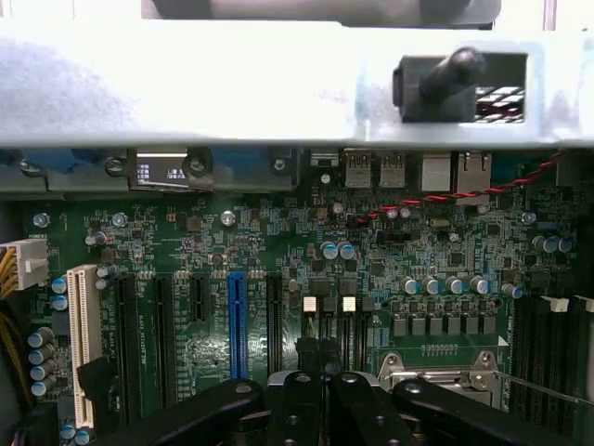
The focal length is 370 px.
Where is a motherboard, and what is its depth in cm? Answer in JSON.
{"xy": [211, 283], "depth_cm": 20.4}
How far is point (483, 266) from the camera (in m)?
0.210
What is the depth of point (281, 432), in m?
0.077
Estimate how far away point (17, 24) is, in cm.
4.7
